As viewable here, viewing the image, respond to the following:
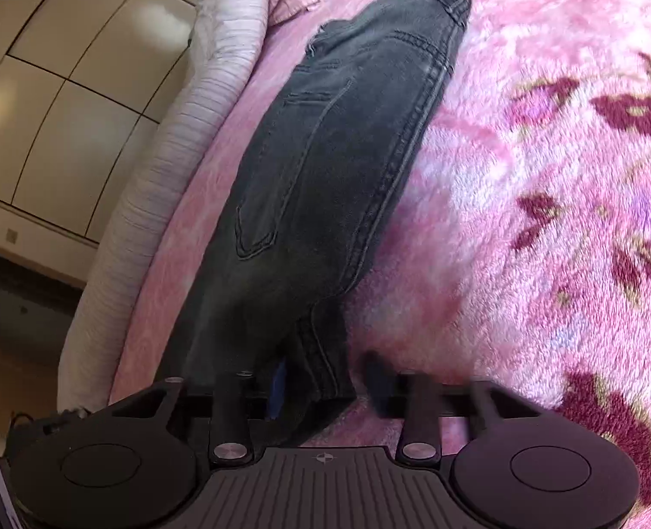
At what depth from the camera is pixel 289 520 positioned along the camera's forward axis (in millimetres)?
37

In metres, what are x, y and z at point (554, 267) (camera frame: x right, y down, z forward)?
(0.100, 0.000, 0.114)

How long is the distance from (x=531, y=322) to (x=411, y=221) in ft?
0.280

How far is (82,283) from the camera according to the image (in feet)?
4.718

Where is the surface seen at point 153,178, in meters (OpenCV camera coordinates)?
(-0.339, -0.172, 0.553)

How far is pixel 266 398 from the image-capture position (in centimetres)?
8.7

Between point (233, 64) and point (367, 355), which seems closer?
point (367, 355)

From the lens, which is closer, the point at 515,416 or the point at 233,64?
the point at 515,416

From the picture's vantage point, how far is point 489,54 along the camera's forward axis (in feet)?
0.558

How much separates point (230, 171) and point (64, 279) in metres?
1.617

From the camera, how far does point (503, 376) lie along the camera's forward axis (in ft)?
0.377

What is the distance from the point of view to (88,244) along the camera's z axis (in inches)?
56.30

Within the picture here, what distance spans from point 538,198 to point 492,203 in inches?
0.97

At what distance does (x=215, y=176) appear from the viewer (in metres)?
0.481

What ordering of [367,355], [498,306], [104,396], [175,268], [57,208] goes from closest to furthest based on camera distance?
[498,306] < [367,355] < [175,268] < [104,396] < [57,208]

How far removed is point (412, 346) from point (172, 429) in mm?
118

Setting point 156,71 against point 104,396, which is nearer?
point 104,396

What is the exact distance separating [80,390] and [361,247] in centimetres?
89.2

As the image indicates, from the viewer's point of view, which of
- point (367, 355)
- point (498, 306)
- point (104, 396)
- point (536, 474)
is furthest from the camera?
point (104, 396)

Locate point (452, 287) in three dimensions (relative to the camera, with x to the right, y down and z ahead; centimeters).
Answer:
(6.1, 1.1, 14.6)

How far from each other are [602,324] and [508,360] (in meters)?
0.045

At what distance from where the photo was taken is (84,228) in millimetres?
1387

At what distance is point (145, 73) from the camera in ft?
4.045
